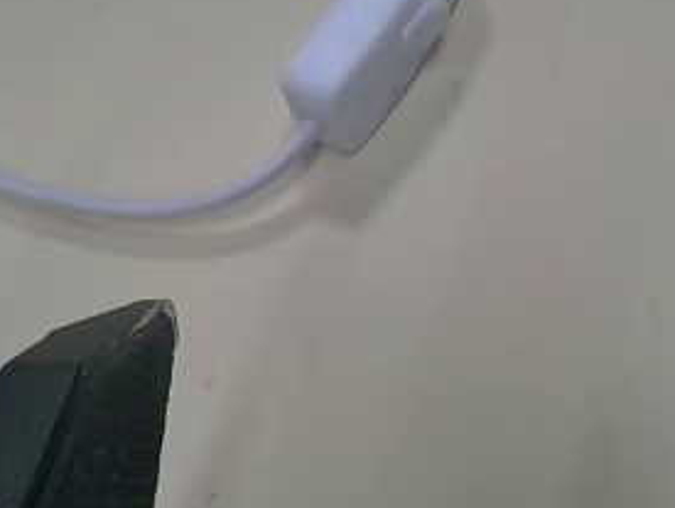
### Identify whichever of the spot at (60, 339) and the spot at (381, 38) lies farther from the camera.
spot at (381, 38)

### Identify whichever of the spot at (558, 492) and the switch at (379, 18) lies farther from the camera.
switch at (379, 18)

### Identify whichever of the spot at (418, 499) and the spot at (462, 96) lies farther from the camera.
spot at (462, 96)

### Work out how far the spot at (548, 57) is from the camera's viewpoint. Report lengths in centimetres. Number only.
20.3

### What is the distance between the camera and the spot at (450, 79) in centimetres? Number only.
20.6

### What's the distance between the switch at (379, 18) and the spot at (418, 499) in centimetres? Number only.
9.1

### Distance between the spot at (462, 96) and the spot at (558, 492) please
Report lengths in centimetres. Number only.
8.7

